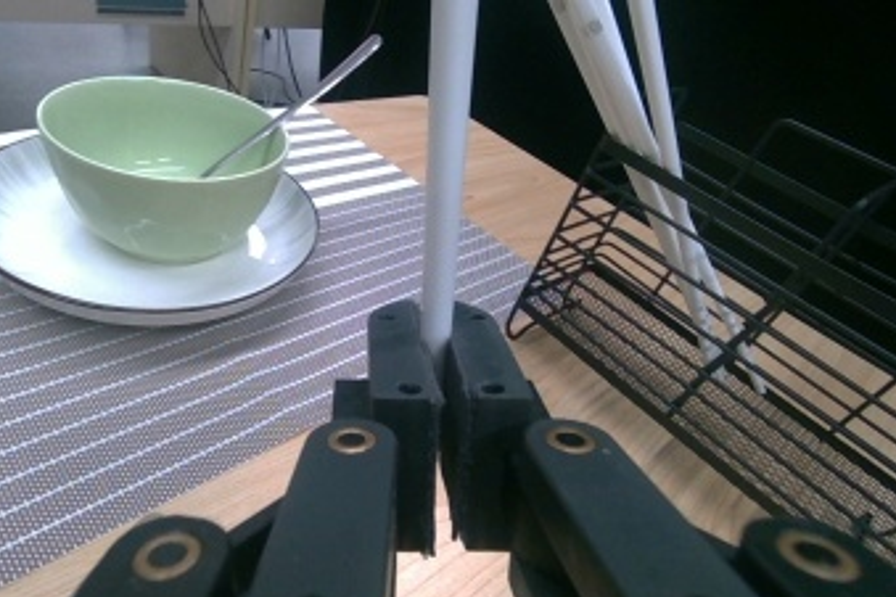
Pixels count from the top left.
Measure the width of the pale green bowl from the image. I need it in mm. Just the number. 102
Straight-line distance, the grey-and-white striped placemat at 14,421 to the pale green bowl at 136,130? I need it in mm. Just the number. 181
